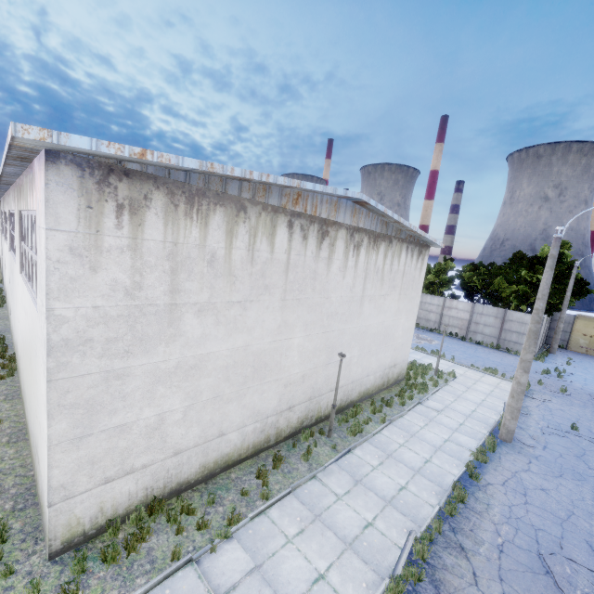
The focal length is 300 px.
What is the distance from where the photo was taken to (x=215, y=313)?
767 centimetres

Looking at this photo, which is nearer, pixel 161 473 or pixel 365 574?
pixel 365 574

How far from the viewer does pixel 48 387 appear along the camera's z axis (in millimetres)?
5484

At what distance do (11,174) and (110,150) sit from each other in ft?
20.2

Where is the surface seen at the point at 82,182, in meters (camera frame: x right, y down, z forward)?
(-3.78, -2.02, 5.23)

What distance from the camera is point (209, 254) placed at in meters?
7.21

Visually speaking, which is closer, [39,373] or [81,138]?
[81,138]

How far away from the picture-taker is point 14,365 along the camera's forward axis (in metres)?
13.2

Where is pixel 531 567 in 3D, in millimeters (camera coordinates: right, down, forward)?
(5715, 6597, 7242)

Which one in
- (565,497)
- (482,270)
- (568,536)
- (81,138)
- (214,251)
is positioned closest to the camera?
(81,138)

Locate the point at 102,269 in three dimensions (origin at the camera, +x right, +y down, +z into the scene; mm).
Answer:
(-3739, -526, 5711)

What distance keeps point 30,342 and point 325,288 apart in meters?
8.66

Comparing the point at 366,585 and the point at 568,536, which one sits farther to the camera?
the point at 568,536

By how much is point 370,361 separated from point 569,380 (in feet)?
59.6

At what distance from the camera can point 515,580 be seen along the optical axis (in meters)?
6.89

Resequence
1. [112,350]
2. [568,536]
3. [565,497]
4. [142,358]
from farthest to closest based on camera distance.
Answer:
[565,497] → [568,536] → [142,358] → [112,350]

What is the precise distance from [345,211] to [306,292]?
3.30m

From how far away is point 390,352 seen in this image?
51.1ft

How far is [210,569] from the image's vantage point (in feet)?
20.6

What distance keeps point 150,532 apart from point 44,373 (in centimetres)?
445

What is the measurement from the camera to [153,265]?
6.36 metres

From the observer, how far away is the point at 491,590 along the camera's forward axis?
6.60 m

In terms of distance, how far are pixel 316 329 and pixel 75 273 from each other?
735 cm
